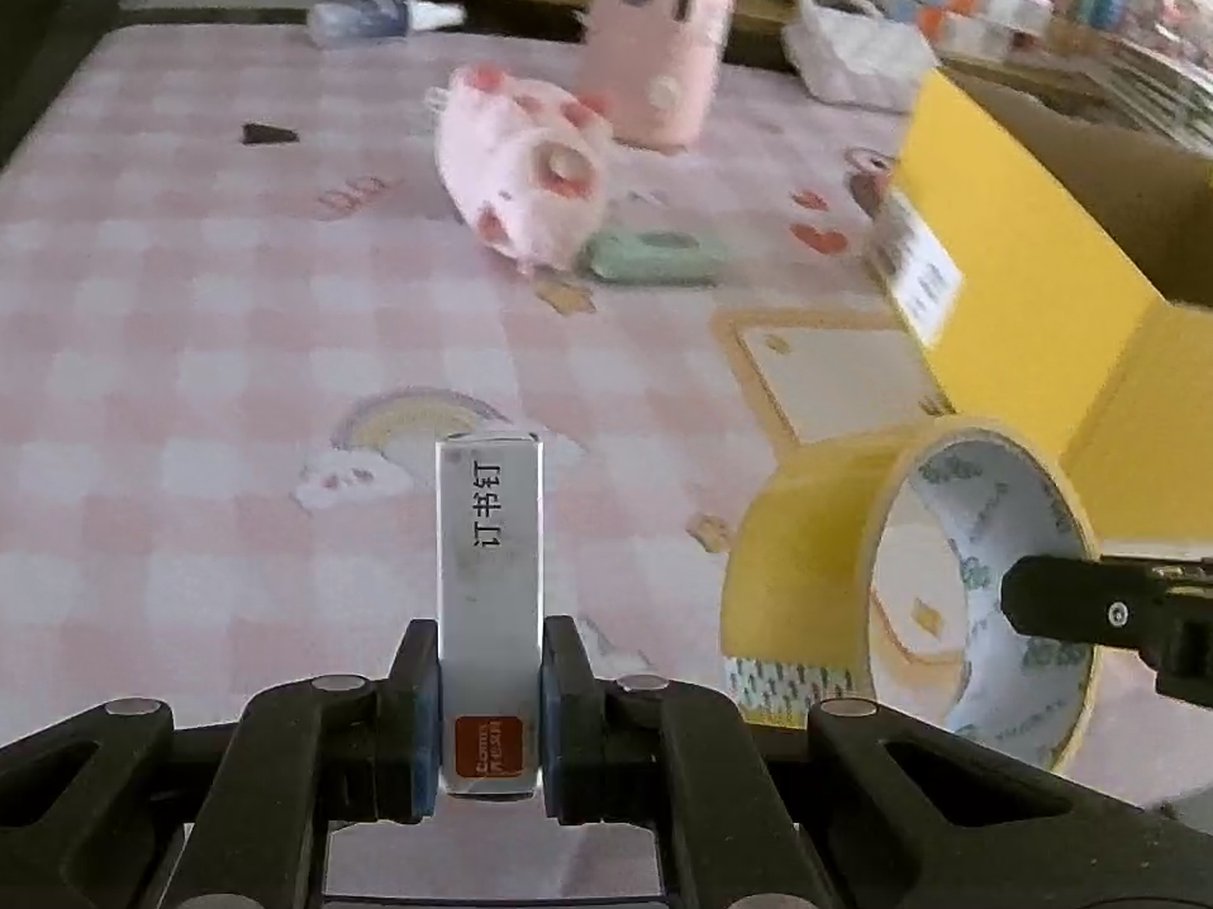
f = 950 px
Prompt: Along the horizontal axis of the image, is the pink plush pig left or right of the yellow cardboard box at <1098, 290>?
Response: left

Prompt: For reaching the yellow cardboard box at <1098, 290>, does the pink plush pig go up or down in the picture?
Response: down

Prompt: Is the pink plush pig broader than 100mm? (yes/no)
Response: No.

